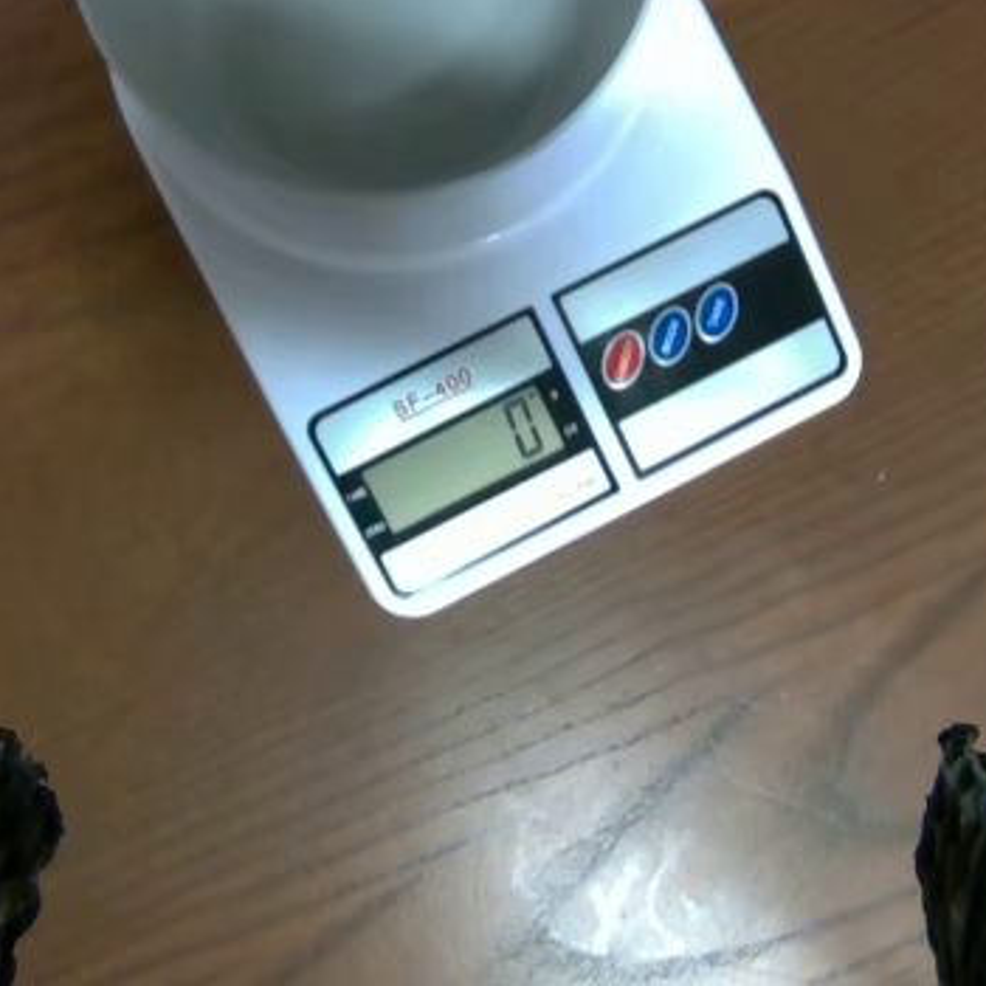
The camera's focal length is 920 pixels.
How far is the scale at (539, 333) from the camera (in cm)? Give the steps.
Actual size ~ 14.9 cm
Opposite edges: (250, 356), (751, 105)
Size in pixels = sqrt((751 - 250)**2 + (356 - 105)**2) = 560 px
Distance from the camera = focal length * actual size / size in pixels = 920 * 14.9 / 560 = 24.5 cm
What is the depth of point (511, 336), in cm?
24.3
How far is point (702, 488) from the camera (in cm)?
26.7
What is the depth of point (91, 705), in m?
0.258
